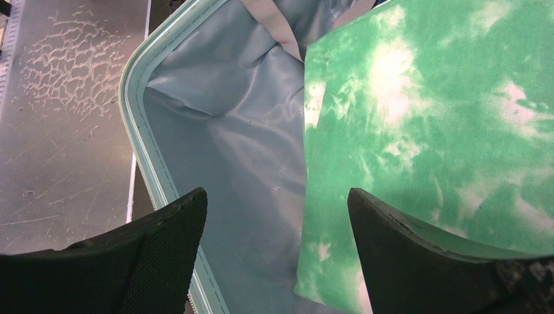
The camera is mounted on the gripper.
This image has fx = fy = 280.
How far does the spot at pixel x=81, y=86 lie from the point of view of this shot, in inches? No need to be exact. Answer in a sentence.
The depth of the spot at pixel x=81, y=86 is 18 inches.
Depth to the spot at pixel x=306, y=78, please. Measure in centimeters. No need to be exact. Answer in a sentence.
The estimated depth of the spot at pixel x=306, y=78 from the camera is 28 centimeters.
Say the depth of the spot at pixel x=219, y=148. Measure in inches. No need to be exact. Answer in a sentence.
The camera sees the spot at pixel x=219, y=148 at a depth of 13 inches.
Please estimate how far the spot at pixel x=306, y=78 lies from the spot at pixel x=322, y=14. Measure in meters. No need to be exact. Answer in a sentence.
The estimated distance from the spot at pixel x=322, y=14 to the spot at pixel x=306, y=78 is 0.08 meters.
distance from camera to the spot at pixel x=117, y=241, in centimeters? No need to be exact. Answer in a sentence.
The depth of the spot at pixel x=117, y=241 is 8 centimeters.
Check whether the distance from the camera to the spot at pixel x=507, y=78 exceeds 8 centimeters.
Yes
